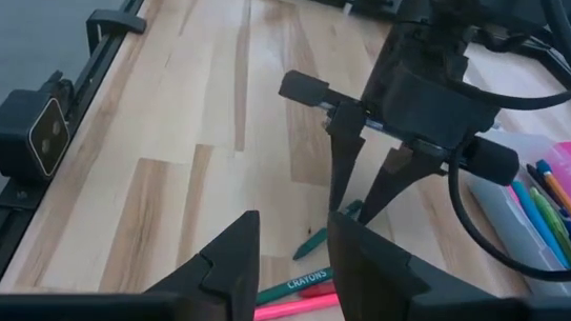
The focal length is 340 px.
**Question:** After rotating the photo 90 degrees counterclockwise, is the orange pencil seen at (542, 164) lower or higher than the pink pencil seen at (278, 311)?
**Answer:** Higher

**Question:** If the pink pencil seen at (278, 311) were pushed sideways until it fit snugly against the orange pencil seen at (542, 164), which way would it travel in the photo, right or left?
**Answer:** Right

